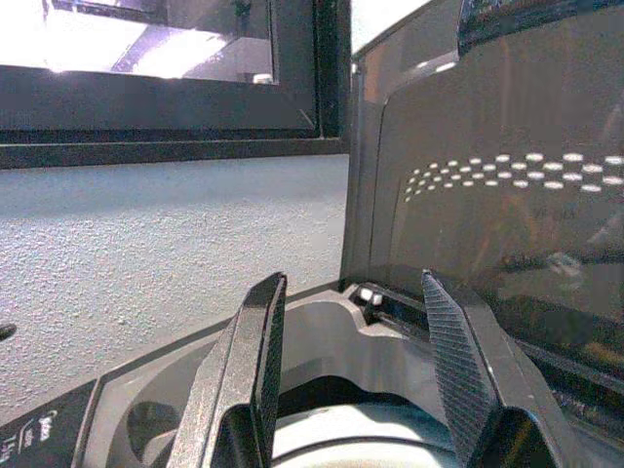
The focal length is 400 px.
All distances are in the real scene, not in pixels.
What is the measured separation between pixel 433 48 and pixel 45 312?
468mm

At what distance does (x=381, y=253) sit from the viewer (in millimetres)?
404

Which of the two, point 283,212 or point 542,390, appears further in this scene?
point 283,212

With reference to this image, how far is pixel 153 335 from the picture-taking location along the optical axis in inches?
19.31

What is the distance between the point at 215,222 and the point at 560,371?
0.40m

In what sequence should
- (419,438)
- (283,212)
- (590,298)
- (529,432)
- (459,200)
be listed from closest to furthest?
(529,432), (590,298), (459,200), (419,438), (283,212)

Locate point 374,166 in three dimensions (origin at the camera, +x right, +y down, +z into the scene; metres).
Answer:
(0.060, -0.061, 0.396)

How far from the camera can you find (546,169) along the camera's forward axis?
269 mm

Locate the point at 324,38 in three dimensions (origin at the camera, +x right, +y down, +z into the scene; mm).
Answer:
(13, -273, 569)

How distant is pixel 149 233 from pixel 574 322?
43.0 cm

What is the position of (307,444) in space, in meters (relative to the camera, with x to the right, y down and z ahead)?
(-0.008, 0.222, 0.401)

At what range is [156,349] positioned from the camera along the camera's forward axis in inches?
13.52

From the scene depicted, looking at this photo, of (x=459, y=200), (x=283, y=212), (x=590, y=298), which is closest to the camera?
(x=590, y=298)

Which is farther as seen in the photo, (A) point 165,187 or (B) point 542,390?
(A) point 165,187

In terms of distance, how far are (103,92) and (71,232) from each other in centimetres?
15.9

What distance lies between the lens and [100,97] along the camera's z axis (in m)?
0.43

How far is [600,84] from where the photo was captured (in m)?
0.23

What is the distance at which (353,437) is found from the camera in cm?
40.8

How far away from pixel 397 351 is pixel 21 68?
1.513 ft

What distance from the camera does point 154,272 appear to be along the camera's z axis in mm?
480

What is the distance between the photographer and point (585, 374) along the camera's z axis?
0.848 ft

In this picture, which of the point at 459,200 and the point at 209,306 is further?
the point at 209,306

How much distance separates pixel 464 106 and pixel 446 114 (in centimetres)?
1.8
